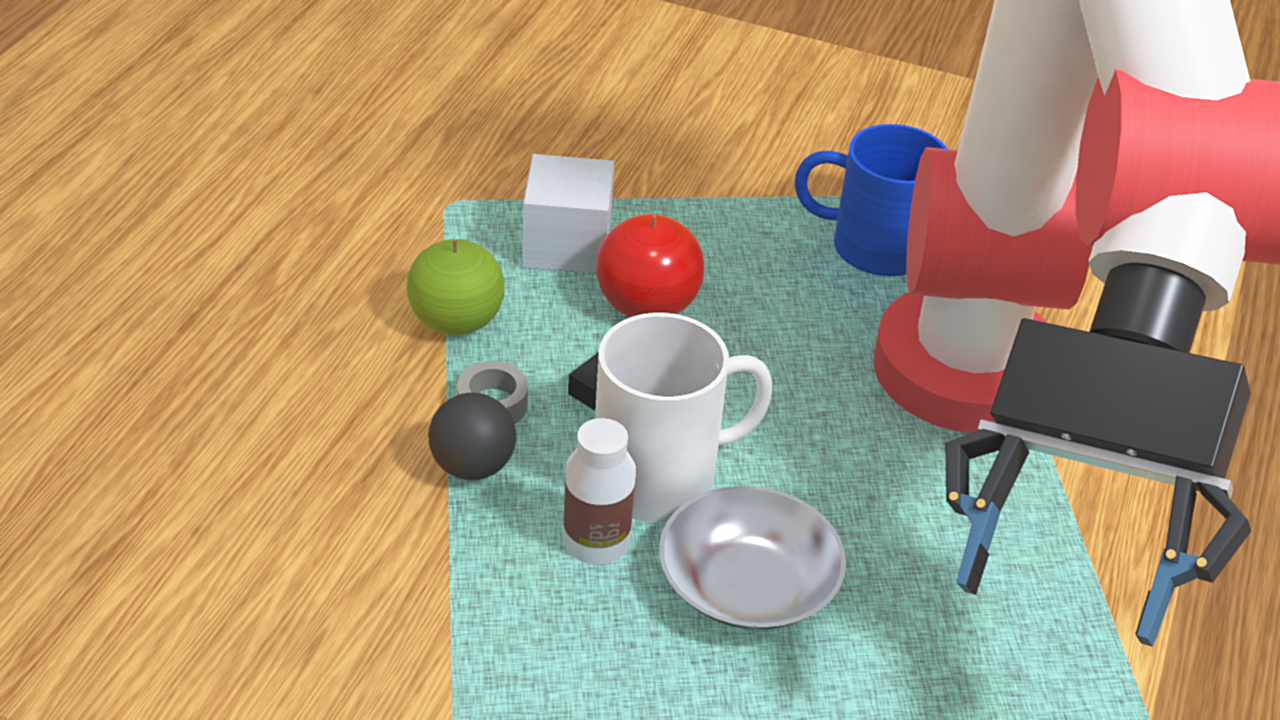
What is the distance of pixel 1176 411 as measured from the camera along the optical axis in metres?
0.88

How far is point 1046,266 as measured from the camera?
1112 mm

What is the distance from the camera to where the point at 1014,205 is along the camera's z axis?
108.8cm

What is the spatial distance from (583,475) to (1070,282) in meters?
0.34

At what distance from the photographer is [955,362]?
1.19 m

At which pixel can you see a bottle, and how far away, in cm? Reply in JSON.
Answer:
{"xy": [599, 494], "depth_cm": 104.7}

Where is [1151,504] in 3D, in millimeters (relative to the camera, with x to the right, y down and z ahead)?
(339, 96, 1157)

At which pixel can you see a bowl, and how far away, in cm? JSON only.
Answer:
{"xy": [752, 557], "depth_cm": 109.6}

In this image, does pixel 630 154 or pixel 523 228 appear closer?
pixel 523 228

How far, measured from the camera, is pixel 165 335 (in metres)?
1.22

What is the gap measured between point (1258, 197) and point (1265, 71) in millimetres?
2393

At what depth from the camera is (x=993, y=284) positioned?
1.13 meters

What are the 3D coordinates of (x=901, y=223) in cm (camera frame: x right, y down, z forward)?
(19.2, -10.0, 128.5)

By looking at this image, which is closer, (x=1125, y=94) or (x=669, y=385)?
(x=1125, y=94)

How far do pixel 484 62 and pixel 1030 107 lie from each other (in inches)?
23.95

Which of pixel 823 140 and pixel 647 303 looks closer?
pixel 647 303

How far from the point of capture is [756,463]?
3.816 feet

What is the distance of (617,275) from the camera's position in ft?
4.01

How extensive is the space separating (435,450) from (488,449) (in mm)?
35
